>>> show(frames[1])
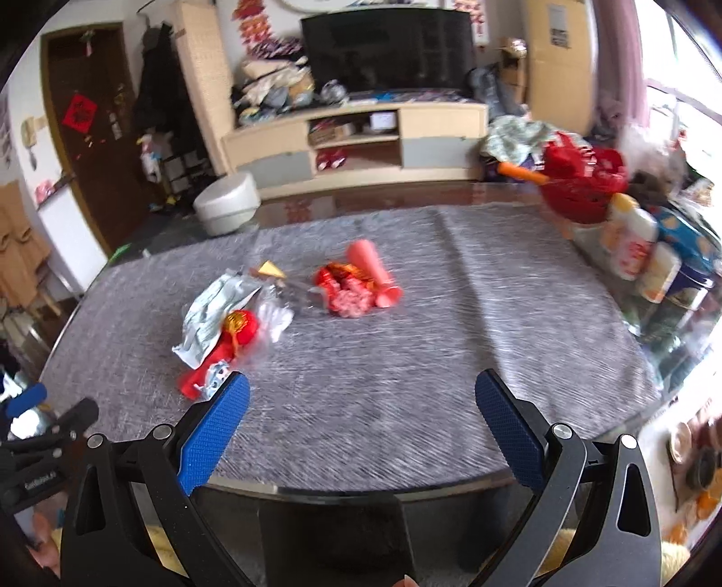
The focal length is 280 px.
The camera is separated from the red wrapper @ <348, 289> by 29.6cm.
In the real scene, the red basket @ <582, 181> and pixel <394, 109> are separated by 121.2cm, point to point.
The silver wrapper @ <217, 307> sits 27.4cm from the camera.
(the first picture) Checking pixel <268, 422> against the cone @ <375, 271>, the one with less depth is pixel <268, 422>.
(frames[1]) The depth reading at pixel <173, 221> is 164.2cm.
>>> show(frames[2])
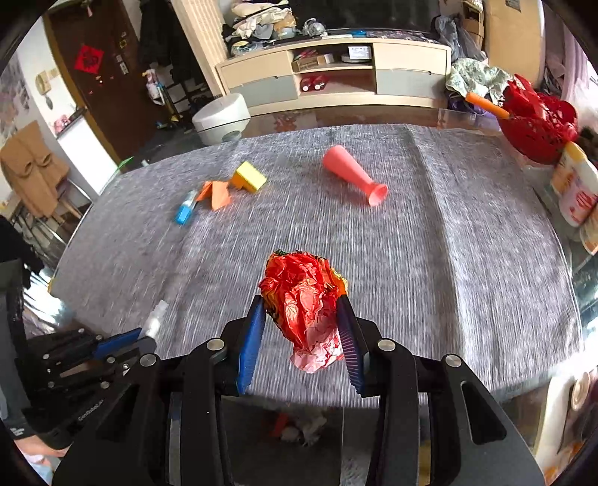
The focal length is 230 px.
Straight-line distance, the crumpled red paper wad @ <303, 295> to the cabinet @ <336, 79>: 175.9cm.
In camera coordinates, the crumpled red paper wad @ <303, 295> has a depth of 10.6cm.
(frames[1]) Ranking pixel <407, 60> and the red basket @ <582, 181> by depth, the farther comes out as pixel <407, 60>.
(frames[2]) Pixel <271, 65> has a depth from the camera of 111.0cm.
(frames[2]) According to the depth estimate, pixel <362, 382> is 6.4cm from the camera.
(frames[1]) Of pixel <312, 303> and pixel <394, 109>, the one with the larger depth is pixel <394, 109>.
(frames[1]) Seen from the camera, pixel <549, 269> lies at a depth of 31.3cm.
